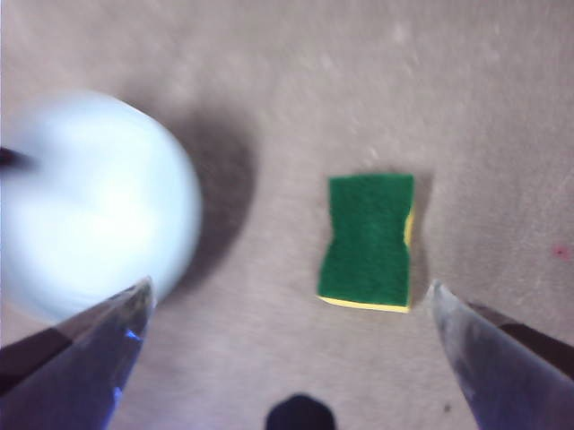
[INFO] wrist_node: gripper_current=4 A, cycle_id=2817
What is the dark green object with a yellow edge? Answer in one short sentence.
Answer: It looks like a cleaning sponge with a green scouring side.
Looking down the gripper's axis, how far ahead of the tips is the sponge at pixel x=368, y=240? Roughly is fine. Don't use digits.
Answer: fifteen centimetres
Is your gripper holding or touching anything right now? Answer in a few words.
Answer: No, nothing is held.
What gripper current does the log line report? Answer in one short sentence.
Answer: The log line reports a gripper current of 4 A.
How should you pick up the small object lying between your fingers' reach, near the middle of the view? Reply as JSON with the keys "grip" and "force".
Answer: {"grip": "close the fingers on its two long sides", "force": "gentle, as it looks soft and can squash"}
